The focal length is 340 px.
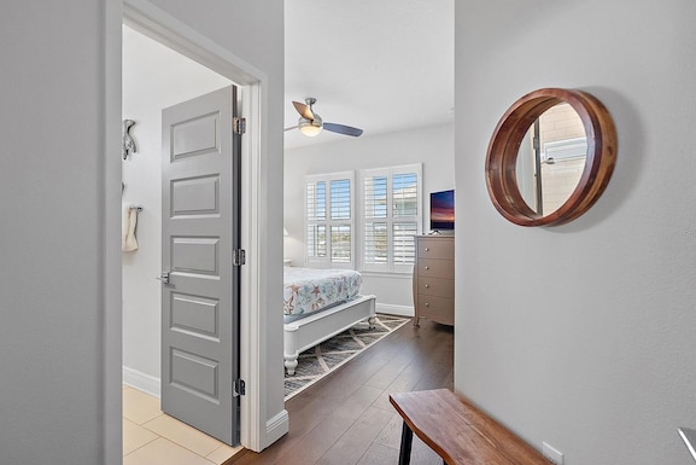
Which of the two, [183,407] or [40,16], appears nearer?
[40,16]

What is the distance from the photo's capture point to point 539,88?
1.22 m

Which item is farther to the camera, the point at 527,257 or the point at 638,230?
the point at 527,257

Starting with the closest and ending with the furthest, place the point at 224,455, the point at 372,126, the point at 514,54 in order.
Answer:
the point at 514,54 < the point at 224,455 < the point at 372,126

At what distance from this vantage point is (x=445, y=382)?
9.33 feet

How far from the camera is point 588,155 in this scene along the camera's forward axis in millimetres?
1016

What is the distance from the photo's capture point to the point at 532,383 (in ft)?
4.06

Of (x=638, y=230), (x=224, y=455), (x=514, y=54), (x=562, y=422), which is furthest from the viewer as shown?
(x=224, y=455)

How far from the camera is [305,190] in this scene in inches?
237

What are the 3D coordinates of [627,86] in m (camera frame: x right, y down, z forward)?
(0.76, -0.40, 0.95)

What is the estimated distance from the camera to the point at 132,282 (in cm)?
266

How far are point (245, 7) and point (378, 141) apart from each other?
3.74 m

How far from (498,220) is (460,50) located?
34.1 inches

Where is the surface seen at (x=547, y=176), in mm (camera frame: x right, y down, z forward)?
(728, -204, 1270)

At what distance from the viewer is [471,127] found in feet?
5.21

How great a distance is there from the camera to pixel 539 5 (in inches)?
48.5

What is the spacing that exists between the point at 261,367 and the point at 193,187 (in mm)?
1183

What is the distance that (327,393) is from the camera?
2.65 metres

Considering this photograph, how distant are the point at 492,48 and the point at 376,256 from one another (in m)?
4.12

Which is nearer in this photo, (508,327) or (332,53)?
(508,327)

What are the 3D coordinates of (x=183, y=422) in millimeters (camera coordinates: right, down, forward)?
(-1081, 1244, 2217)

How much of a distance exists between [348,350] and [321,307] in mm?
549

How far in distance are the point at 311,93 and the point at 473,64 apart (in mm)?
2557
